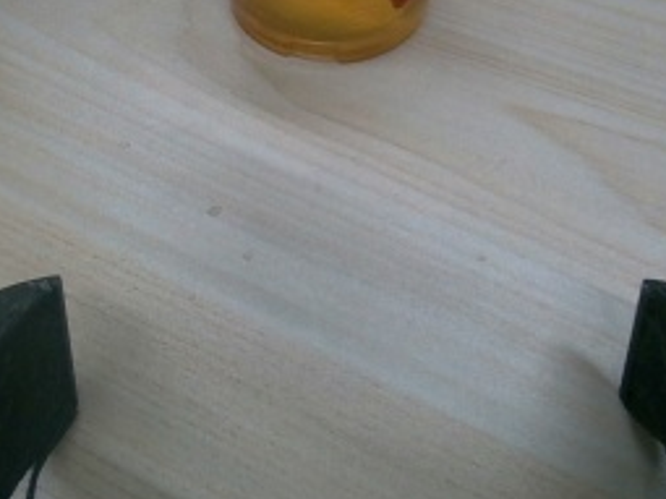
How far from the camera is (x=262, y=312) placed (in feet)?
0.34

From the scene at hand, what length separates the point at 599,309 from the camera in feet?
0.35

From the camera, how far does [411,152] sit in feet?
0.40

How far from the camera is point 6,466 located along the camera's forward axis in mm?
63

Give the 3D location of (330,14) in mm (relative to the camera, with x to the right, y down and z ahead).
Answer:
(-1, -50, 121)

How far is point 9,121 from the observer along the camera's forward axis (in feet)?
0.40

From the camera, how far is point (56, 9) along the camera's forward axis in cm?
13.8

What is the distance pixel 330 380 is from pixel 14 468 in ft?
0.17

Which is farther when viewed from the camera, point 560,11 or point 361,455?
point 560,11

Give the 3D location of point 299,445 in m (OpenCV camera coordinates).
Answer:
(-0.006, 0.032, 0.092)

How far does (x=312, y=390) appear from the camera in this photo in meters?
0.10

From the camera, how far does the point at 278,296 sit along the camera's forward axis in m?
0.10

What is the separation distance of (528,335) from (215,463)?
0.193ft

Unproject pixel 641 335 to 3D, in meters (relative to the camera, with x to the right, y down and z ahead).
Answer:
(0.044, 0.012, 0.083)

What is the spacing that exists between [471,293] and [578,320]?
0.02 m

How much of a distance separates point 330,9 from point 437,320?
0.07 meters

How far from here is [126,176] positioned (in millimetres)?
115

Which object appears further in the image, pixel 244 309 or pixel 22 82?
pixel 22 82

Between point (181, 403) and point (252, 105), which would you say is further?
point (252, 105)
